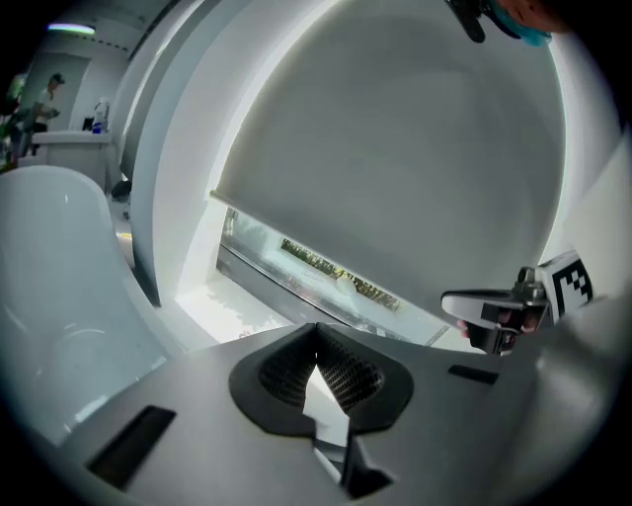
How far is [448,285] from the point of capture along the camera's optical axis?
9.65 inches

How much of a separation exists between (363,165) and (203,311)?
0.54 m

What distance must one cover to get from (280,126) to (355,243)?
0.29m

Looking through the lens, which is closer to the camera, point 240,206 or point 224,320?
point 240,206

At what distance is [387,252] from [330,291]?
0.43 meters

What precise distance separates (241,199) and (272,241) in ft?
1.17

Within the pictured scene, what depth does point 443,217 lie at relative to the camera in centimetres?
22.0

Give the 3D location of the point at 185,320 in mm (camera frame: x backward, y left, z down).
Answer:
(-308, 357, 186)

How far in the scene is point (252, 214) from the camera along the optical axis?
0.32 m

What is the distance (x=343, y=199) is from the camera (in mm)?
263

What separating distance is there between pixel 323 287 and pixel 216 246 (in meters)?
0.45

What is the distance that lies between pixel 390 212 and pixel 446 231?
116 mm

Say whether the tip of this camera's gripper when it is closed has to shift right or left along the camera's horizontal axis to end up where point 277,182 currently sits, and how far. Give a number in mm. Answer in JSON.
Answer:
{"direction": "left", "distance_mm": 87}

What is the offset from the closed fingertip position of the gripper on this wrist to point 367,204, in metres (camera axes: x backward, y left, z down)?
(-0.144, -0.085, -0.141)

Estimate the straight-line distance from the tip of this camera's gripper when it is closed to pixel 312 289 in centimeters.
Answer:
51.5

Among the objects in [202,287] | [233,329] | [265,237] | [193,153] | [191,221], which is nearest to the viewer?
[193,153]

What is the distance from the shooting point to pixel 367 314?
1.977 ft

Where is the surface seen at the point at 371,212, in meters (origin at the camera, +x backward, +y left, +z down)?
(-0.255, -0.101, -0.072)

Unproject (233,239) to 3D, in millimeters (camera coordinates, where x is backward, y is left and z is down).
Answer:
(-678, 406, -64)

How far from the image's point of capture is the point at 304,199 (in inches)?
11.12

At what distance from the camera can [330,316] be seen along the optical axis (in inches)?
20.21

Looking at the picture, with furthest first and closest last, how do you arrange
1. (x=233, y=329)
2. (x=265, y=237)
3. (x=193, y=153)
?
1. (x=265, y=237)
2. (x=233, y=329)
3. (x=193, y=153)

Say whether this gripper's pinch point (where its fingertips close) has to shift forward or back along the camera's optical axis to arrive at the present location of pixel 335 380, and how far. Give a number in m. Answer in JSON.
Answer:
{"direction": "back", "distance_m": 0.028}

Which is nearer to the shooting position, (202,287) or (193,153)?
(193,153)

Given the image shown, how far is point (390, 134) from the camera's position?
0.21 m

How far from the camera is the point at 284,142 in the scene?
264mm

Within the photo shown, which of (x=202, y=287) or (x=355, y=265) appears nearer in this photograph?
(x=355, y=265)
